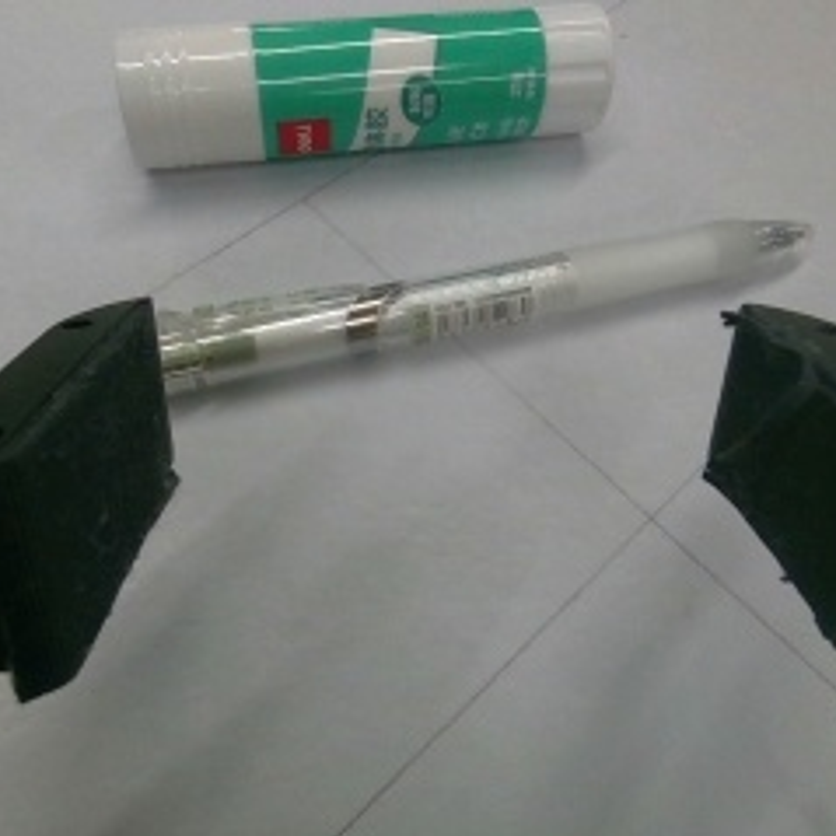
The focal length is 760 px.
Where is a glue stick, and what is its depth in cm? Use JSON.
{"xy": [239, 92], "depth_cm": 14.2}
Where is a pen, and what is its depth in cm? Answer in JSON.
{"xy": [236, 341], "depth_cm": 13.0}
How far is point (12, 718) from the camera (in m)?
0.109
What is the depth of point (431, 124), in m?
0.151
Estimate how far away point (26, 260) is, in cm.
14.6
